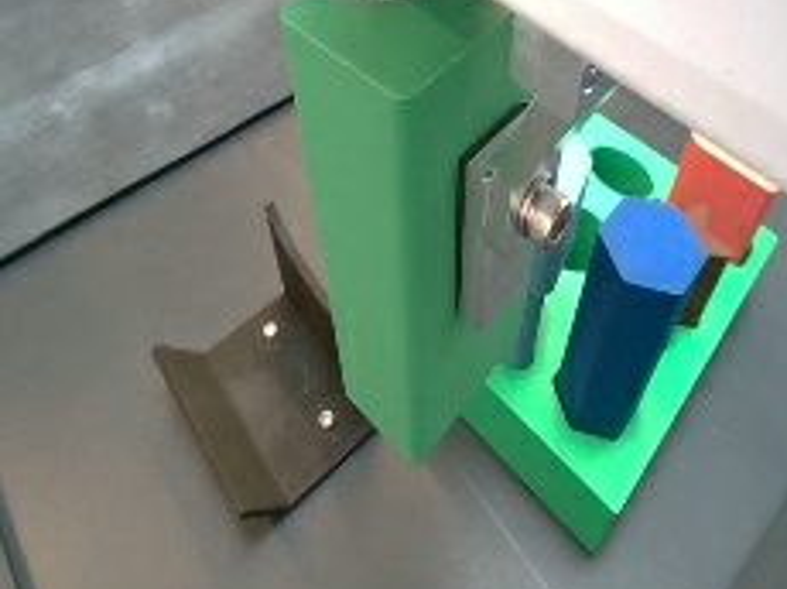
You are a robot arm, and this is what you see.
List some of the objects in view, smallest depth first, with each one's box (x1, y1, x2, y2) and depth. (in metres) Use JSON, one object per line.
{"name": "blue hexagonal prism", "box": [554, 199, 708, 438], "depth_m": 0.246}
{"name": "green block with holes", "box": [465, 116, 777, 551], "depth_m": 0.307}
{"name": "red block", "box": [667, 134, 777, 264], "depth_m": 0.365}
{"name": "black metal bracket", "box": [154, 205, 373, 517], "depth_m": 0.377}

